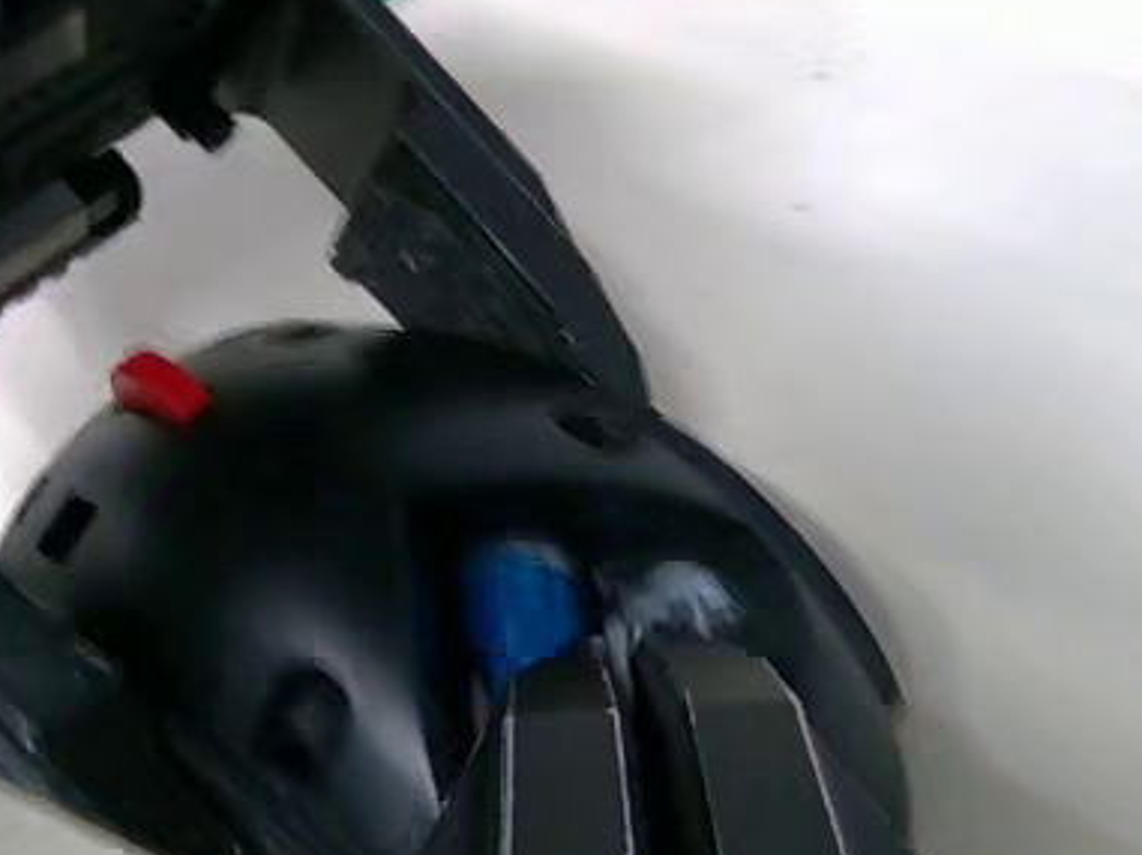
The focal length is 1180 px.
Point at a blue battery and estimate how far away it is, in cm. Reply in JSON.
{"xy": [517, 580], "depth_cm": 10.7}
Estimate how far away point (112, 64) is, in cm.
12.4
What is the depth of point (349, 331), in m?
0.132
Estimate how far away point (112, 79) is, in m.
0.126
